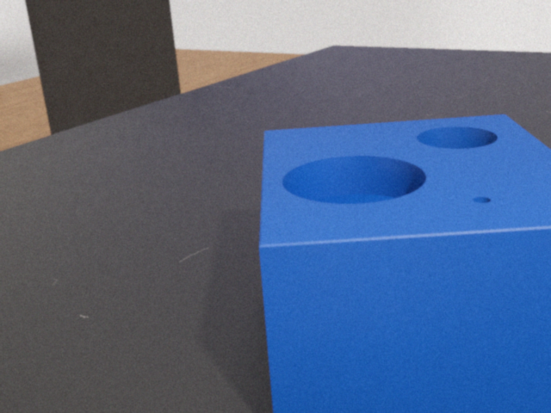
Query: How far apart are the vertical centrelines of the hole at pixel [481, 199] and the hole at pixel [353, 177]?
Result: 5cm
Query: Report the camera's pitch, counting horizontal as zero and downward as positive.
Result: 21 deg
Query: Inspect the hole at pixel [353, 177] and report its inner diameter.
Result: 5cm
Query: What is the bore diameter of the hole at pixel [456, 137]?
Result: 3cm
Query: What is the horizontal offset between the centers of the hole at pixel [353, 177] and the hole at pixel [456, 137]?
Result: 6cm
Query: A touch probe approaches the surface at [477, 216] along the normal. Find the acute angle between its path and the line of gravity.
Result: 0 deg
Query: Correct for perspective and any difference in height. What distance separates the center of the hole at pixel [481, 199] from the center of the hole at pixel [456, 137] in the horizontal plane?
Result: 7cm
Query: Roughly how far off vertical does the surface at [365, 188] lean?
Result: 0 deg
